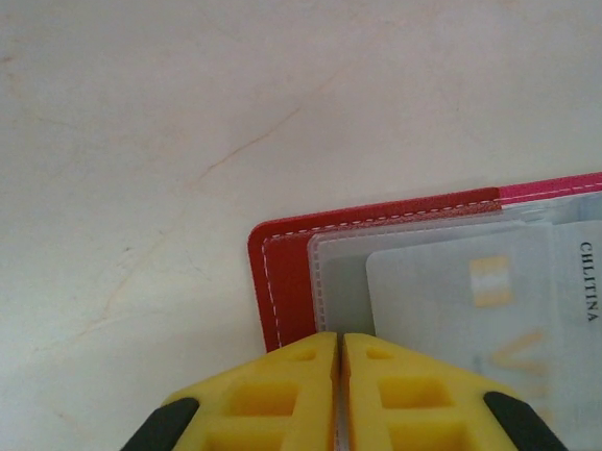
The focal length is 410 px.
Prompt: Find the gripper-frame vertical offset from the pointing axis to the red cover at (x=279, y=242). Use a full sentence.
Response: The gripper's vertical error to the red cover at (x=279, y=242), expressed in its own frame, is 2.4 cm up.

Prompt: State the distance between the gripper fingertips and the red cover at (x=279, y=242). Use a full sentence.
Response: The red cover at (x=279, y=242) sits 2.9 cm from the gripper's fingertips.

